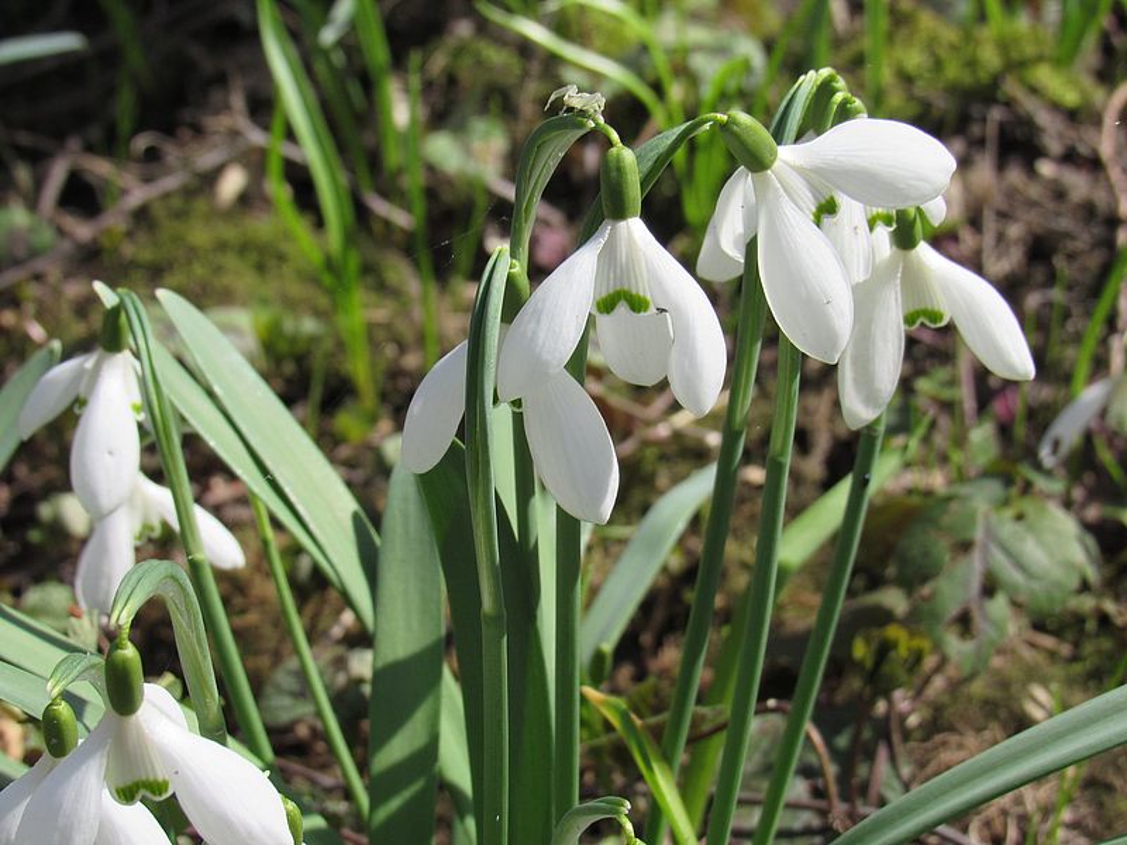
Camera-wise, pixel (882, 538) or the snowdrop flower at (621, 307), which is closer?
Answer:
snowdrop flower at (621, 307)
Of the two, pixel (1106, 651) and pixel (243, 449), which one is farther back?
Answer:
pixel (1106, 651)
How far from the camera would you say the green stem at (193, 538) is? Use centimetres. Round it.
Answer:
29
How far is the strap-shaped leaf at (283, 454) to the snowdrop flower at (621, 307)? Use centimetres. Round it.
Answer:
10
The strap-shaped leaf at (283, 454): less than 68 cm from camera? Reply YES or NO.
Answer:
YES
